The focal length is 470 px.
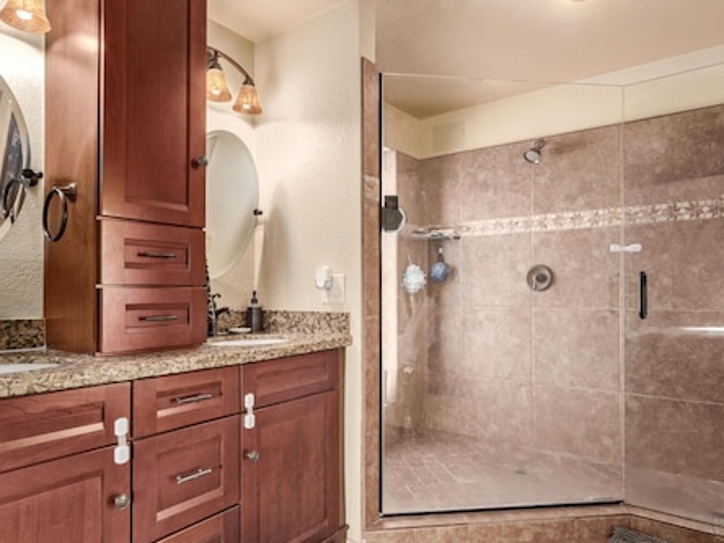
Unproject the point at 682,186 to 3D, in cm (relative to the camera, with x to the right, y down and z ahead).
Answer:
(179, -47, 268)

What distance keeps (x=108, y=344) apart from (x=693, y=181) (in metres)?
2.99

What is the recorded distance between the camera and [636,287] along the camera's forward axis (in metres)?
2.70

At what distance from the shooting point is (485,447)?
2855 mm

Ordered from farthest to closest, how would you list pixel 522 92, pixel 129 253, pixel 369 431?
pixel 522 92, pixel 369 431, pixel 129 253

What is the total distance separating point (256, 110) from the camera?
2.26m

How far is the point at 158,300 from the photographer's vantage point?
1516mm

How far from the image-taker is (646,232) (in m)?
2.72

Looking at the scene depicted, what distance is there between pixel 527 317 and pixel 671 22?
5.78 ft

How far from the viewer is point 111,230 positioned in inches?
55.3

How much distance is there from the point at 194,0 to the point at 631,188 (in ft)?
8.18

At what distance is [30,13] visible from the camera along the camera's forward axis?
1.42 m

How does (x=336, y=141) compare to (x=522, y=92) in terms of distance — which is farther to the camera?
(x=522, y=92)

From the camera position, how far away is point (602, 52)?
2.90 meters

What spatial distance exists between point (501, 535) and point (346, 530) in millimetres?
697

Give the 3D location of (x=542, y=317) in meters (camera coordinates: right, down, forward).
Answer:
(1.13, 0.29, 2.97)

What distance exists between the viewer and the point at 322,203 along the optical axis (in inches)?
85.5

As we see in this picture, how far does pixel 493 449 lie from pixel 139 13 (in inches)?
110

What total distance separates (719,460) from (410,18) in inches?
113

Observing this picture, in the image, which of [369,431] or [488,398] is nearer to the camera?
[369,431]

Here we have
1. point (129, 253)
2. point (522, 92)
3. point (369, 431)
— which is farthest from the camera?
point (522, 92)

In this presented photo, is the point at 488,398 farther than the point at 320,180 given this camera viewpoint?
Yes

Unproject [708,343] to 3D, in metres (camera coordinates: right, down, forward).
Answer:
(1.90, 0.40, 2.63)
